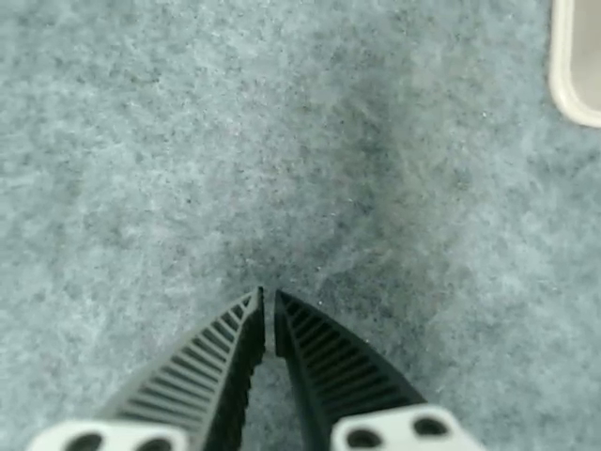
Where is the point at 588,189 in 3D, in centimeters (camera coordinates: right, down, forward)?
(12.8, -1.3, 18.4)

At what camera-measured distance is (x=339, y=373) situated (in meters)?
0.09

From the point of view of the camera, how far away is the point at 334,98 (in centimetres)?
16.7

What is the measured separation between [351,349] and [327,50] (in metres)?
0.12

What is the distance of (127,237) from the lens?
0.15 metres

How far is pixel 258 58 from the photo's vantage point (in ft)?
0.53

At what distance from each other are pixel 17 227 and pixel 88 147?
0.04m

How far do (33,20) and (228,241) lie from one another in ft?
0.34

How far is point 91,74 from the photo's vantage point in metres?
0.15

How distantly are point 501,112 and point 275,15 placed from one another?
0.10 meters

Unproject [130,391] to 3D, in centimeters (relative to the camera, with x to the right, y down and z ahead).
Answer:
(-3.3, 3.5, 8.8)

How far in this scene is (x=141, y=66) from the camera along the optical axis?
15.5 cm

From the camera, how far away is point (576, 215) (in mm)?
183

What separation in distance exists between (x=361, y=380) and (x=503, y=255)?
0.371 ft

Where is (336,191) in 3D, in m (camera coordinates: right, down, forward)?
(0.018, -0.011, 0.163)

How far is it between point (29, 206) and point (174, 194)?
4.8 cm

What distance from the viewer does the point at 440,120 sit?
174mm

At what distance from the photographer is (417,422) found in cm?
7.5
